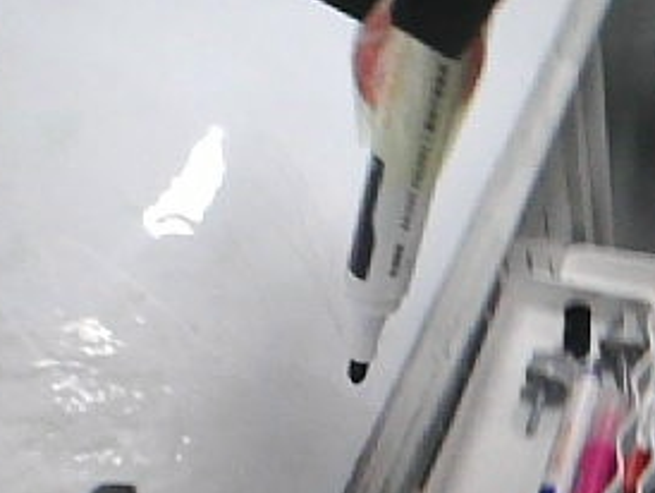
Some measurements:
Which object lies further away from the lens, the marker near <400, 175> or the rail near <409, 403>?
The rail, I'd say.

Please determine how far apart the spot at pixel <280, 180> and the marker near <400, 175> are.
They're about 7.5 inches apart.

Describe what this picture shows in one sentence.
A gripper holds a marker with its dark tip pointing down over a glossy white surface, with a pale container of assorted items off to the right.

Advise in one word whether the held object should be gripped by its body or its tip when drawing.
Body

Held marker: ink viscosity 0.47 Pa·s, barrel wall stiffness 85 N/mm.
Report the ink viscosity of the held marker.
0.47 Pa·s

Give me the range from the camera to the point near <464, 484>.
About 22.7 inches.

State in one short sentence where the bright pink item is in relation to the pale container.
The bright pink item is in the pale container.

